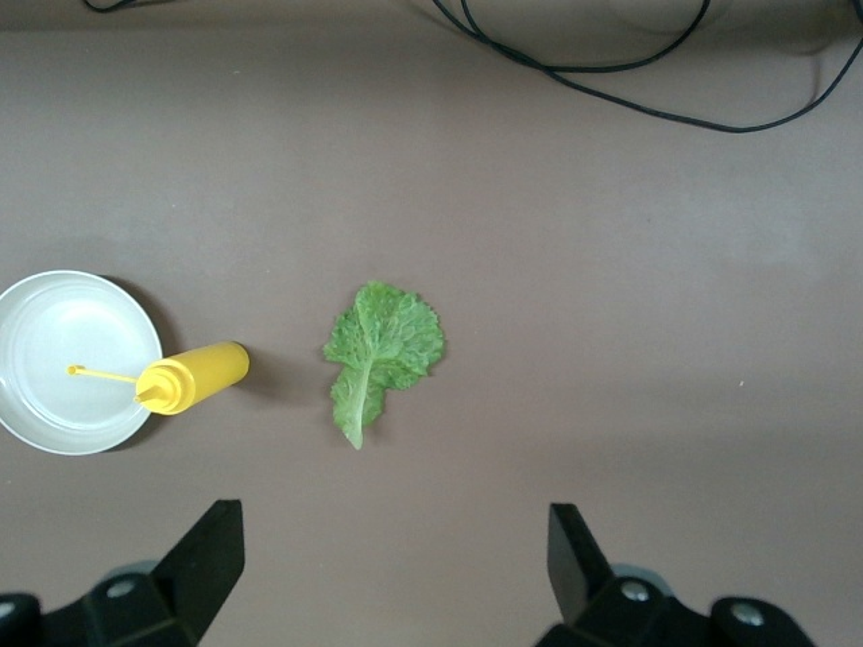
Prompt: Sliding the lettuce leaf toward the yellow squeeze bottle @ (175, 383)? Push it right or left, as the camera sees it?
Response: Left

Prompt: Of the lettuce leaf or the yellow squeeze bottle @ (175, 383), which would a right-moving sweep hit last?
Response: The lettuce leaf

